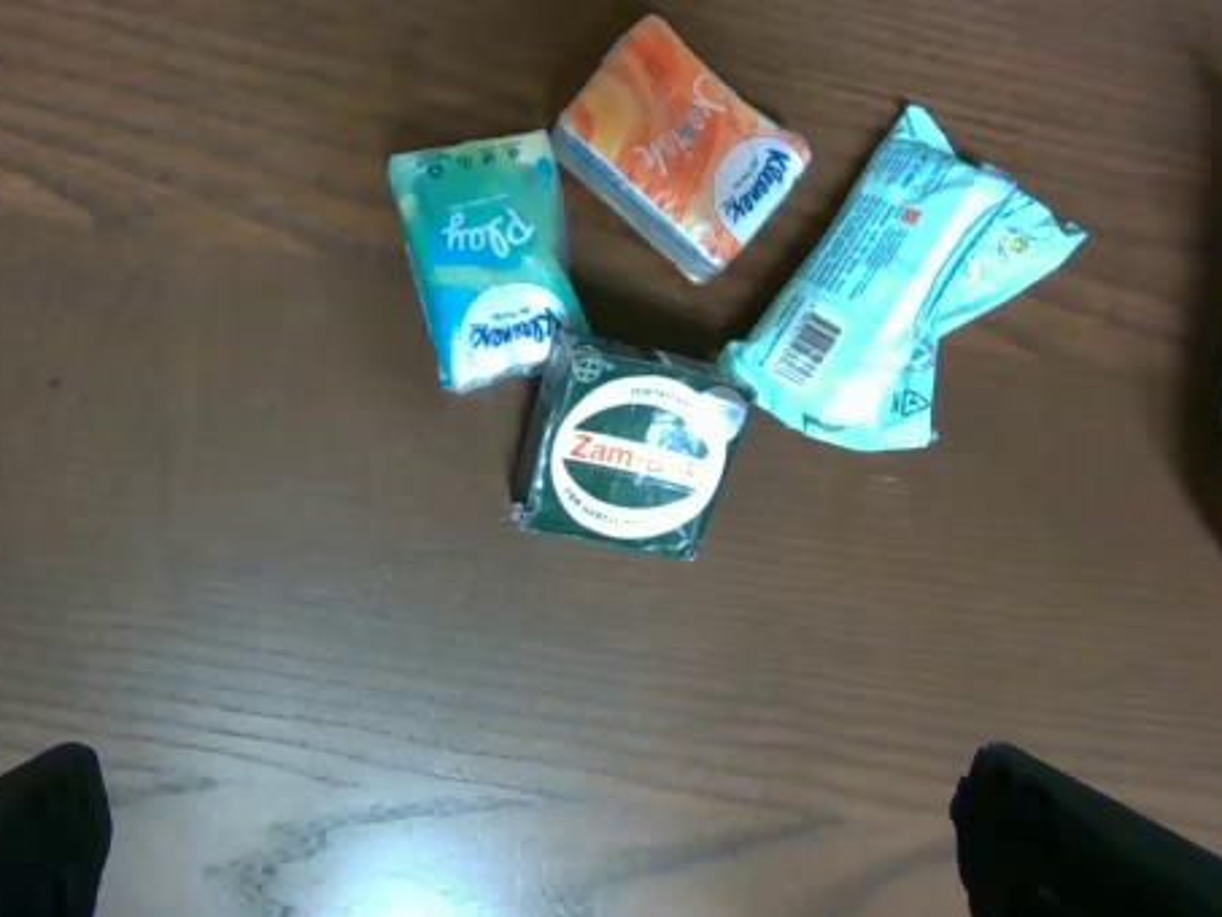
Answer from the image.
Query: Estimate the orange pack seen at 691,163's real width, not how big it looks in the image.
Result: about 51 millimeters
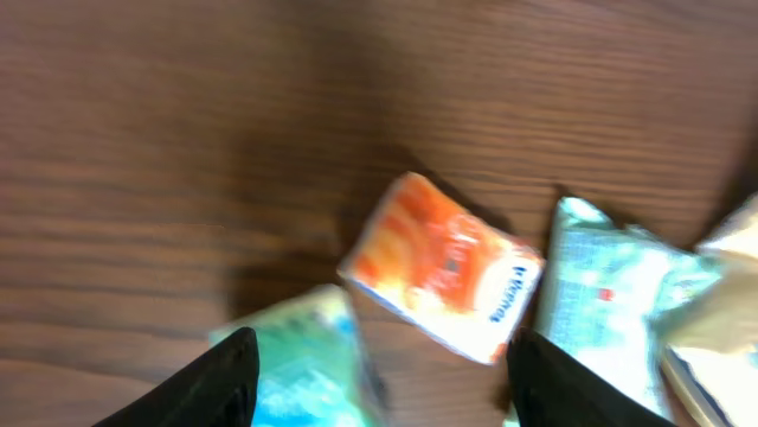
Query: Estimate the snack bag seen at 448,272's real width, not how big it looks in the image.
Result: about 53 millimeters
